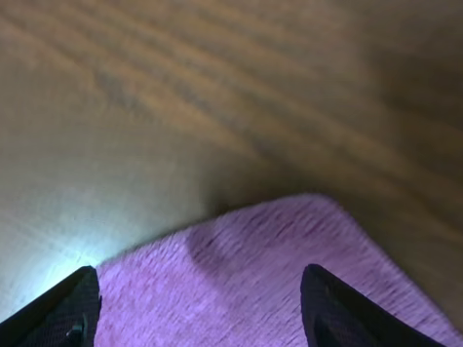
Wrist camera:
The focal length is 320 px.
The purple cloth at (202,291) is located sixty-three millimetres from the end effector's fingertips.
